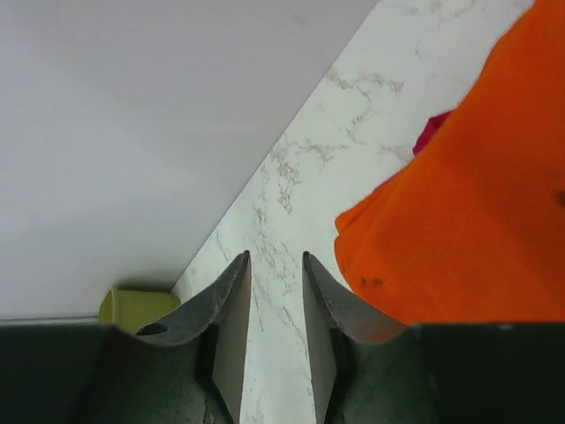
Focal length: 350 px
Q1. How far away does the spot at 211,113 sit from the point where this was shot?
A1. approx. 51.4 cm

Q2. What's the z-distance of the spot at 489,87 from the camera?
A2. approx. 17.9 cm

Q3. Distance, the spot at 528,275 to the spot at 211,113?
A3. approx. 45.2 cm

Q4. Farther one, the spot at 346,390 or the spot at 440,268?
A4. the spot at 440,268

